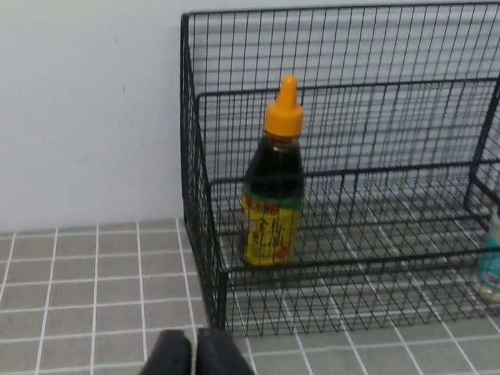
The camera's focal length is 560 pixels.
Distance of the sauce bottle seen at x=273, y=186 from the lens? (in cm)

48.3 cm

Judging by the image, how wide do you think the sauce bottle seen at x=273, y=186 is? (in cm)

4.8 cm

